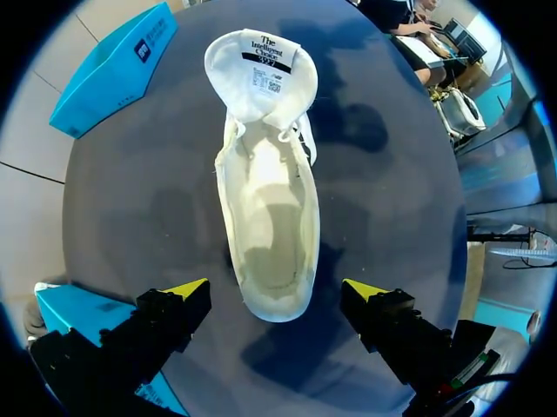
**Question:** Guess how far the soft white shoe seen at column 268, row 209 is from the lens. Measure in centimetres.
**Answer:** 21.4

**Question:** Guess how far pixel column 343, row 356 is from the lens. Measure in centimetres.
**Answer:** 20.6

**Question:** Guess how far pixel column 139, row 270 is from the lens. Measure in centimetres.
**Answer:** 22.1

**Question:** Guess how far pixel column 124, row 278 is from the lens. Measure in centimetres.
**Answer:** 21.9

